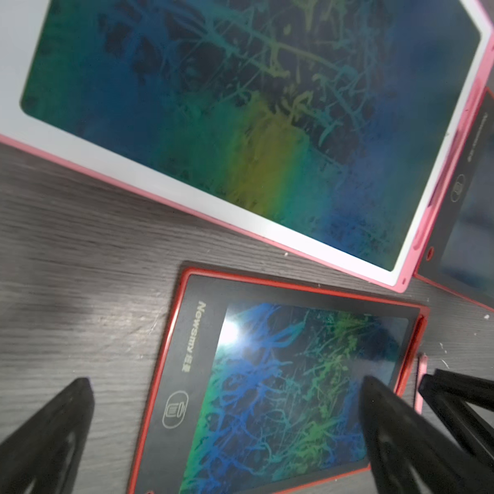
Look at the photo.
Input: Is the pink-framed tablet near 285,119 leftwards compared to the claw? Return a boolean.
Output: False
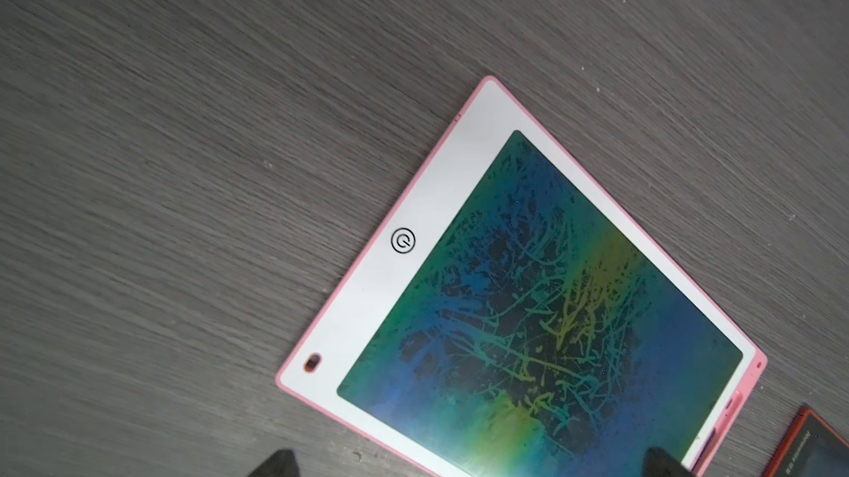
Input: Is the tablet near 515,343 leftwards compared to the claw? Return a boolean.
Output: False
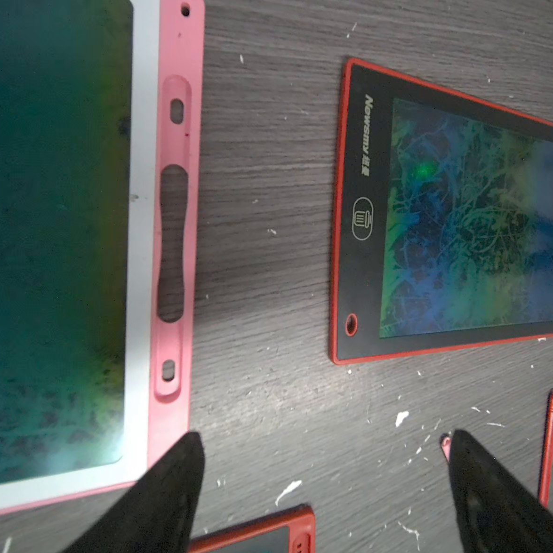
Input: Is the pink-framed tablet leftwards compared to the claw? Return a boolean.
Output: True
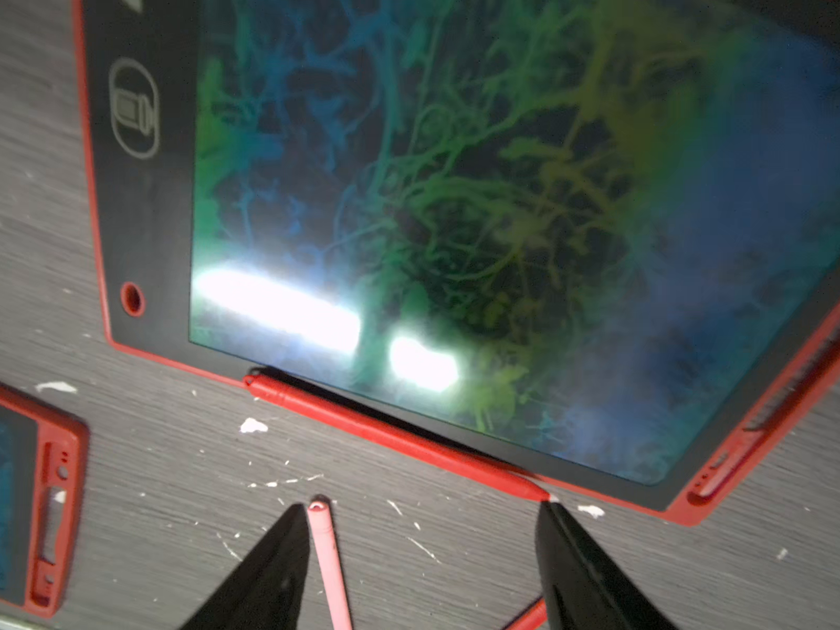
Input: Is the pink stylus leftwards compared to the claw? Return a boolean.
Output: True
